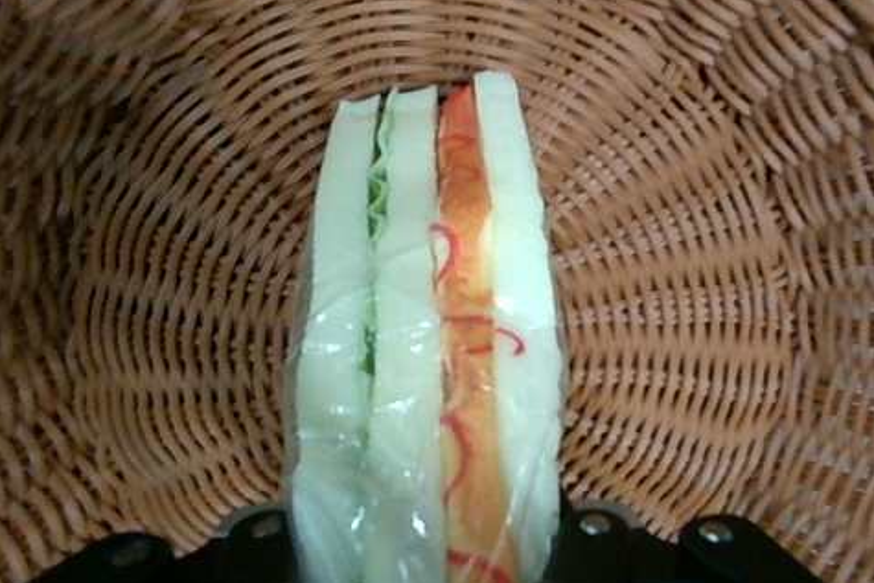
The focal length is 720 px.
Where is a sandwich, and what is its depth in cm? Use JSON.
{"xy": [427, 322], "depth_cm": 12.9}
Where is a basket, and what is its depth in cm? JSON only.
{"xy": [768, 230], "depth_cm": 21.7}
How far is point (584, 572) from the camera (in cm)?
9.6
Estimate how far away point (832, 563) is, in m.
0.20
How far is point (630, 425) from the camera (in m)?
0.22
